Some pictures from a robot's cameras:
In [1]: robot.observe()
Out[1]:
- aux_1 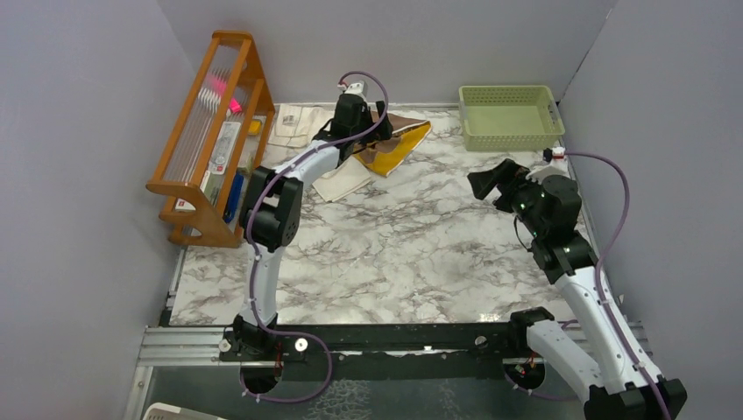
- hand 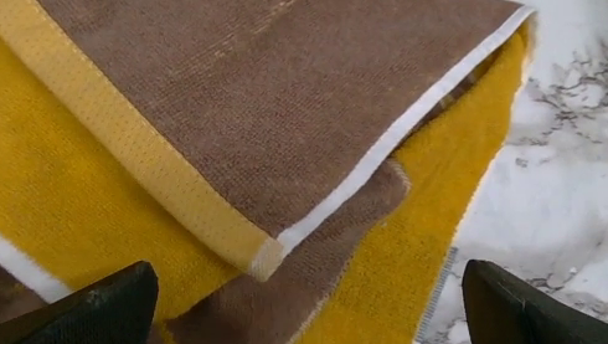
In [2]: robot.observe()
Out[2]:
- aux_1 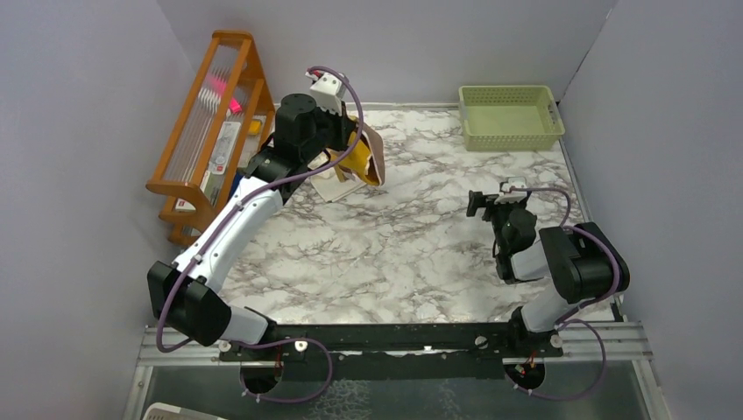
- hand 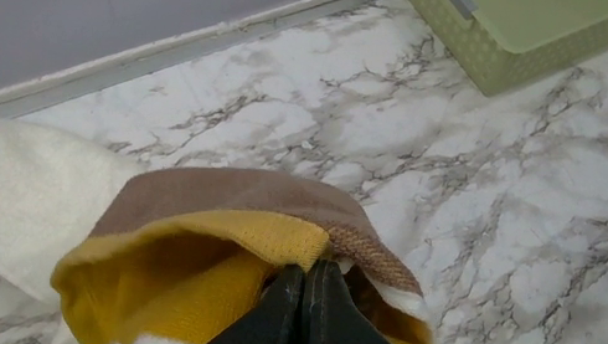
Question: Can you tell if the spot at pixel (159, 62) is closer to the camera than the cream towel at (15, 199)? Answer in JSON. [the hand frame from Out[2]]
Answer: {"answer": false}

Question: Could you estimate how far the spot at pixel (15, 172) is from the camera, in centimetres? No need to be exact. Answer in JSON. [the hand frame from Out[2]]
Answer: {"answer_cm": 44}

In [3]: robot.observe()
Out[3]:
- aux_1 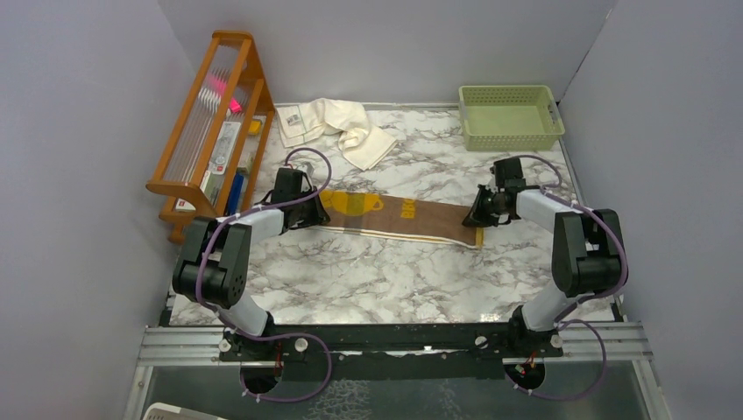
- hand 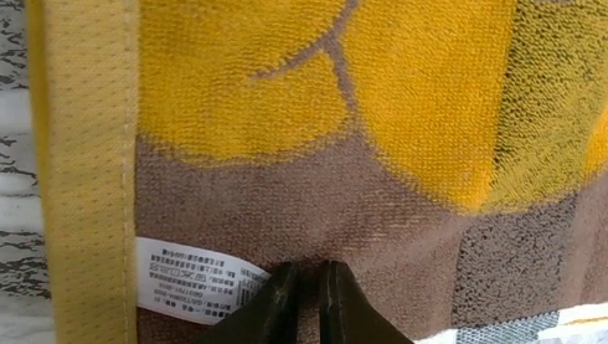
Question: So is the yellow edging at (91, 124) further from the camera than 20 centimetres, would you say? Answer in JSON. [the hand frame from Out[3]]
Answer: {"answer": false}

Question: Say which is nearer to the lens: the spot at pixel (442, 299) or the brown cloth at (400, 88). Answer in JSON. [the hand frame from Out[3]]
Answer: {"answer": "brown cloth at (400, 88)"}

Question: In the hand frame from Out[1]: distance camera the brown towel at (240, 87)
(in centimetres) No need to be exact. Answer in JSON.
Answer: {"answer_cm": 19}

